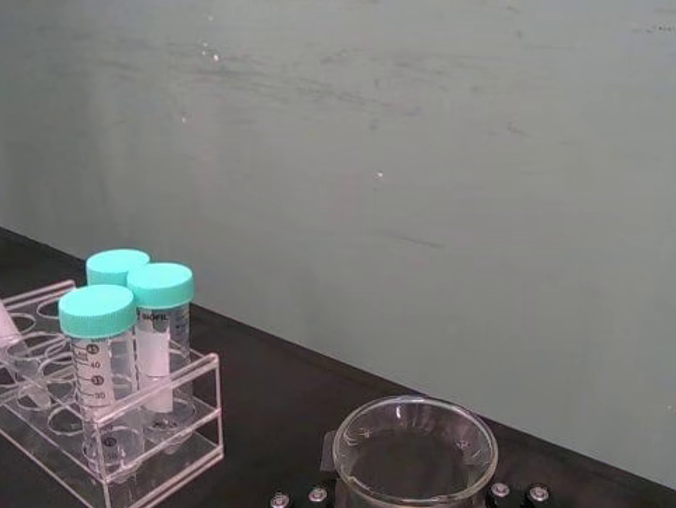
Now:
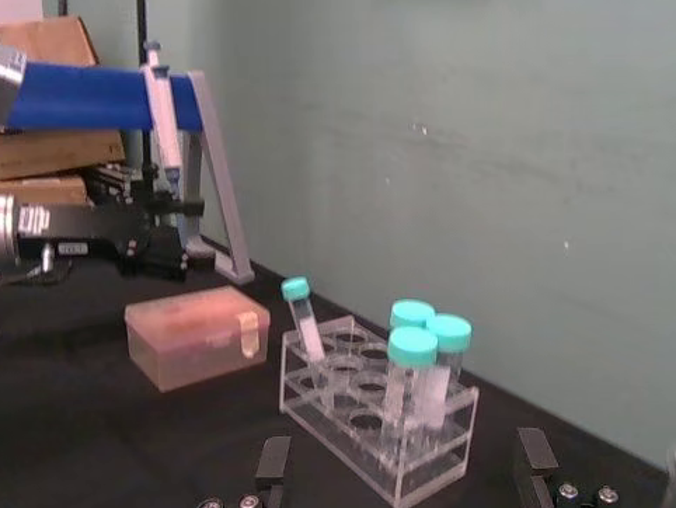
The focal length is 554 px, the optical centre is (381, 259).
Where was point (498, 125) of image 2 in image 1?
[293, 45]
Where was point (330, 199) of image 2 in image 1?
[121, 147]
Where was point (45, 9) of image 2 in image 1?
out of view
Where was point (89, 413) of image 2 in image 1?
out of view
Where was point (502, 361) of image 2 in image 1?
[328, 308]
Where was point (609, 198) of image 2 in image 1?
[415, 120]
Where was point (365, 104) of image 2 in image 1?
[144, 29]
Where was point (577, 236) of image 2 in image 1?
[387, 165]
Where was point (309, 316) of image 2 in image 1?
out of view
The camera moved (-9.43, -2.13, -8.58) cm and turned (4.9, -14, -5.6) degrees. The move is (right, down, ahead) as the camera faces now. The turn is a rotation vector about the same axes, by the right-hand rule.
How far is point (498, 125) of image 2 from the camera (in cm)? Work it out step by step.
Same point in image 1: (293, 45)
Lens distortion: small
Without the rotation = (293, 45) rotated by (-4.9, 14, 5.6) degrees = (448, 98)
Shift in x = 448 - 498 = -50 px
Pixels from centre = 448 - 381 = 67 px
Depth = (focal length × move right - pixels from centre × move ahead) / shift = (554 × (-9.43) - 67 × (-8.58)) / (-50) = (-5224.22 - (-574.86)) / (-50) = -4649.36 / (-50) = 93.0 cm
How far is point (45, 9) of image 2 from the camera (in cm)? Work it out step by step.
Same point in image 1: out of view, so can't triangulate
Depth ≈ 246.8 cm
